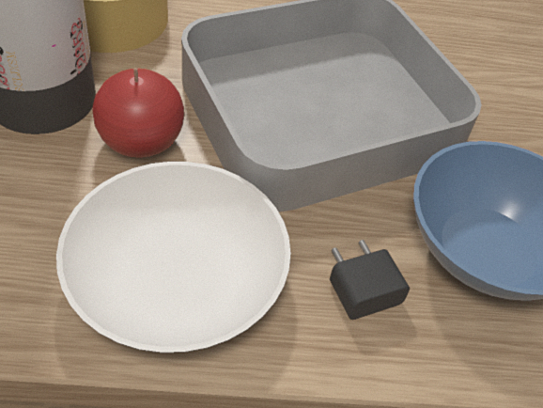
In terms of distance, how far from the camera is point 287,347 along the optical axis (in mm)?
377

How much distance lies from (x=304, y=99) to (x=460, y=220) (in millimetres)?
151

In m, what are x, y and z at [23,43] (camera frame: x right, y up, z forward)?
(-0.152, 0.098, 0.403)

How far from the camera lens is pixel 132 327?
1.195 feet

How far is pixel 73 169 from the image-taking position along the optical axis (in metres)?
0.445

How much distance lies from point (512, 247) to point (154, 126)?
0.805ft

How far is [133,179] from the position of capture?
0.414 meters

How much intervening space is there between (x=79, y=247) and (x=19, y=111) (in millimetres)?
121

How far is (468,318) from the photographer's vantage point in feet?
1.311

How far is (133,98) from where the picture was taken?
0.417 meters

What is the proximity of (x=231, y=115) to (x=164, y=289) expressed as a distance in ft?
0.511

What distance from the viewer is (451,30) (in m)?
0.589

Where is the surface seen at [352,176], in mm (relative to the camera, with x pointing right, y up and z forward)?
(54, 19, 439)

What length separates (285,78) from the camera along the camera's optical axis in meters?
0.520

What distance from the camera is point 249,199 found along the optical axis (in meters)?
0.415

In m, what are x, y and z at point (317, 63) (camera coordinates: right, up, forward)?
(0.037, 0.115, 0.536)
